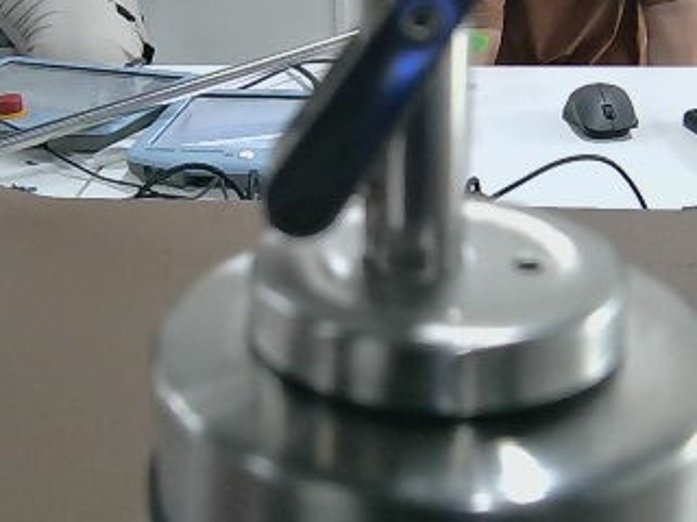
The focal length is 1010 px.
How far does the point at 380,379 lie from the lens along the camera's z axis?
15.9 cm

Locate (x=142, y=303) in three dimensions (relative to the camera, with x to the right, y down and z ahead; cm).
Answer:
(-11.2, 2.3, 54.8)

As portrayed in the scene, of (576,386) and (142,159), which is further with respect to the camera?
(142,159)

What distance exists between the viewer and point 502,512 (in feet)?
0.49

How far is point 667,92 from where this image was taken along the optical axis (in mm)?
1209

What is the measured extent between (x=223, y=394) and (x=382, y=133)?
0.05 metres

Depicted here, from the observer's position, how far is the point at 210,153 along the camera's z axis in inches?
37.64

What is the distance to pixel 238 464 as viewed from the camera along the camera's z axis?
0.526 ft

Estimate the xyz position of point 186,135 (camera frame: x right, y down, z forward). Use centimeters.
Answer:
(-16.3, -12.6, 100.3)

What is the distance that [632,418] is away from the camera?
0.550 ft

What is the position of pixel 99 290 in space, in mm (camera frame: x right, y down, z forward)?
(-139, 16, 560)

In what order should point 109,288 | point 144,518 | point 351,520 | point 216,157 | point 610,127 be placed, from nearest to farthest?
point 351,520
point 144,518
point 109,288
point 216,157
point 610,127

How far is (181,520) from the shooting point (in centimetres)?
17.2

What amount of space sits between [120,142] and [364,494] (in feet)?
3.02

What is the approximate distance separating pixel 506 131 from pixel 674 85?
27.2 centimetres

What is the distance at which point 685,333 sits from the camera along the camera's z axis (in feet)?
0.64

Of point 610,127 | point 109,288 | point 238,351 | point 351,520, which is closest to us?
point 351,520

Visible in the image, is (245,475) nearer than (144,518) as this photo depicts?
Yes

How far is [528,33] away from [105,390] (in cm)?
123.2

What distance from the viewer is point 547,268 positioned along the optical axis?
0.18 meters

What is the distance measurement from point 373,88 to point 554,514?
70 millimetres

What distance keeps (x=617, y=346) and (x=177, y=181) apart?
0.80 meters

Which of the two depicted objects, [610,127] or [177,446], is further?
[610,127]
